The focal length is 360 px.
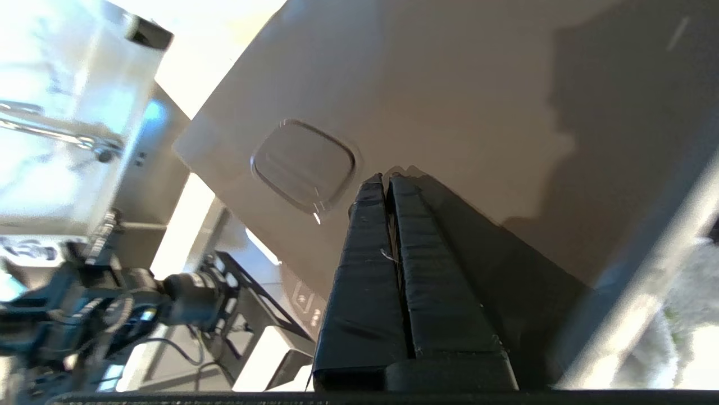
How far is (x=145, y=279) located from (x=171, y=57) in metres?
0.689

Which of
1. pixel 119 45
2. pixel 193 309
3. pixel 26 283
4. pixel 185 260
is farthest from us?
pixel 119 45

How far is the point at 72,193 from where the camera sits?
1.041 metres

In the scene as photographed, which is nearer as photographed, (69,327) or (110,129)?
(69,327)

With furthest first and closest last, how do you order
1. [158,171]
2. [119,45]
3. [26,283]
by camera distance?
[158,171], [119,45], [26,283]

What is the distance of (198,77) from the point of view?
843 mm

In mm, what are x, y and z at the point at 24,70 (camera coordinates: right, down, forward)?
(-798, -322, 859)

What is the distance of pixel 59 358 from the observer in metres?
0.472

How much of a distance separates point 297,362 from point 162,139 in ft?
2.878

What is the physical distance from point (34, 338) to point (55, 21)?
0.792m

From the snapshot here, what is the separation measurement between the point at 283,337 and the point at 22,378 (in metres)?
0.318

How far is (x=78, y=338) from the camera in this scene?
0.477 meters

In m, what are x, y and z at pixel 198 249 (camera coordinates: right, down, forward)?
(-0.353, 0.098, 0.791)

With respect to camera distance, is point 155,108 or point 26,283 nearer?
point 26,283

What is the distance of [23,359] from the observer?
44.3cm

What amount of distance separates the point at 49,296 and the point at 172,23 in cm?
40.4

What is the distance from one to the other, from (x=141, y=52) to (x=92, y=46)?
0.109 m

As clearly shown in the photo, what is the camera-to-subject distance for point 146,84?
102.7cm

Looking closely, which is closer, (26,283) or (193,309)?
(26,283)

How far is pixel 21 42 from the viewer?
2.730 ft

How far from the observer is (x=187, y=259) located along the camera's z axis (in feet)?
2.564

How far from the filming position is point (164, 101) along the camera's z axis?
3.439 ft

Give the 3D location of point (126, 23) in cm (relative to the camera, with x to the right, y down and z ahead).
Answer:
(-60.6, -47.3, 93.4)
